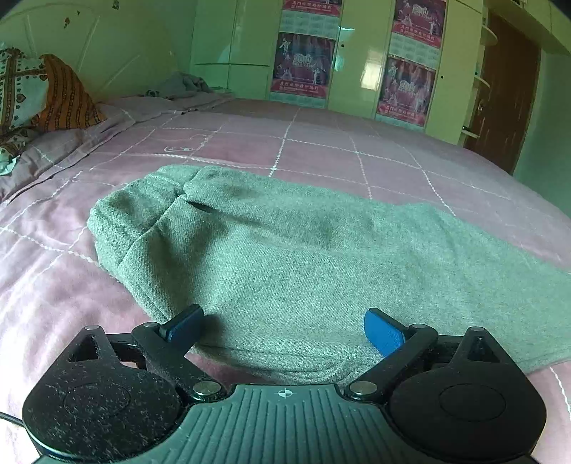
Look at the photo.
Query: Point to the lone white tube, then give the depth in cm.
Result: I can't spot any lone white tube.
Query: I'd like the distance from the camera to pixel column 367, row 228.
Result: Along the camera's viewing axis, pixel column 367, row 228 is 24.3 cm out.
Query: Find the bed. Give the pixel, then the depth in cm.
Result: column 321, row 149, 46.9 cm
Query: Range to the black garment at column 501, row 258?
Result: I don't see any black garment in this image.
